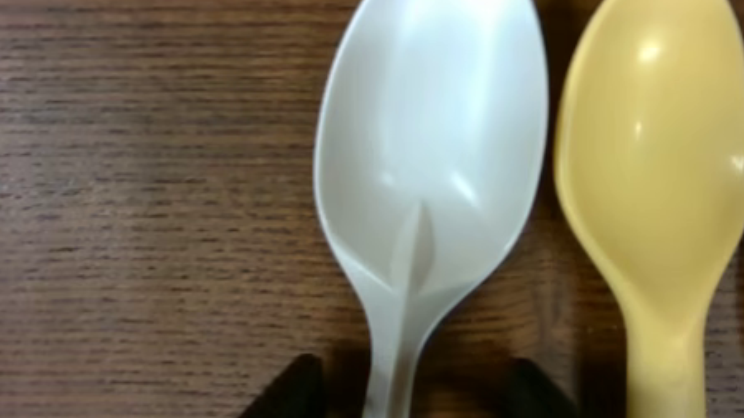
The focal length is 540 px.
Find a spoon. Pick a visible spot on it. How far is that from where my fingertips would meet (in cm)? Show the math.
Where the fingertips would meet: pixel (412, 381), depth ≈ 9.5 cm
Spoon: pixel (430, 137), depth ≈ 8.8 cm
Ahead = object depth - fingertip depth = 8.8 - 9.5 = -0.7 cm
Right of the fingertips ≈ 0.3 cm
Down from the fingertips ≈ -4.3 cm
Distance = √(ahead² + right² + down²) = √((-0.7)² + 0.3² + (-4.3)²) = 4.4 cm
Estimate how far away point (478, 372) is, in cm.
9.9
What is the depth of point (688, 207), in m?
0.09
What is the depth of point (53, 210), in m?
0.10
